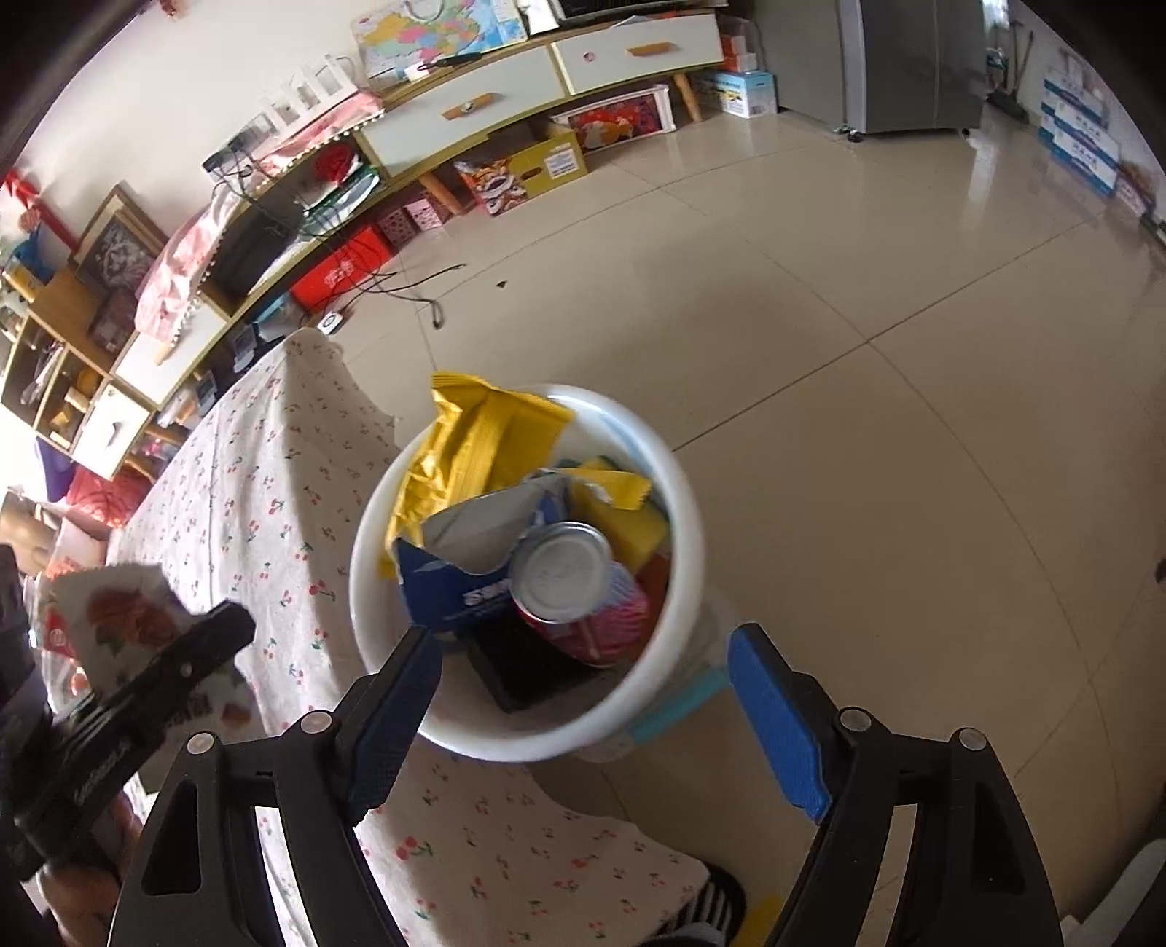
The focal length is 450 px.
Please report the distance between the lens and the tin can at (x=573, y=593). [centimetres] approx. 20.7 cm
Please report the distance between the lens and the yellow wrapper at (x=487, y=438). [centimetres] approx. 22.3 cm
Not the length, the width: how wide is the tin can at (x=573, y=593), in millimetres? approx. 52 mm
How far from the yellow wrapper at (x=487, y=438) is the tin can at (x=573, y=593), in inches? approx. 3.5 in
